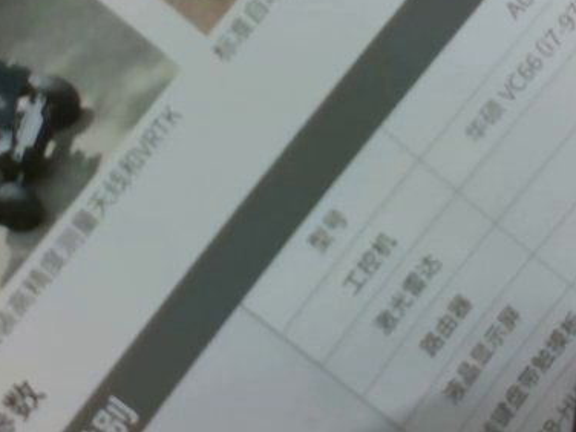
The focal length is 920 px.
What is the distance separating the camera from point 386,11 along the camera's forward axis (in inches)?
4.22

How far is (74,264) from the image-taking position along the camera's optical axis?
4.05 inches

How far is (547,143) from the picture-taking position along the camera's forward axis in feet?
0.363

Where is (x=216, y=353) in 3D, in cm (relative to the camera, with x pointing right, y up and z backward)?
(-0.8, -1.6, -10.6)

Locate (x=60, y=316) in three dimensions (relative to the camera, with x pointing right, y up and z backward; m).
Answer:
(-0.025, -0.011, -0.103)

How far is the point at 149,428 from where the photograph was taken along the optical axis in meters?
0.105

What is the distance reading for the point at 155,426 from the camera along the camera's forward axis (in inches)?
4.13

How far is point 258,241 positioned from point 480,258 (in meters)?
0.026

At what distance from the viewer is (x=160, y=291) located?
4.10 inches

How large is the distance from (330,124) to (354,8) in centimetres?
1.4

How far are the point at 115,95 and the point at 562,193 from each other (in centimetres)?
5.4

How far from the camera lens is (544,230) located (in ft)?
0.364

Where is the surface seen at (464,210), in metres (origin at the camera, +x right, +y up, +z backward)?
(0.021, 0.001, -0.109)

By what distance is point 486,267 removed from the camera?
0.110 meters

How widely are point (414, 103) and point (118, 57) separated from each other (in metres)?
0.034

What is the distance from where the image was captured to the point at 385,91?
10.7cm

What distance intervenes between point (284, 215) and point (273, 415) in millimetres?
23
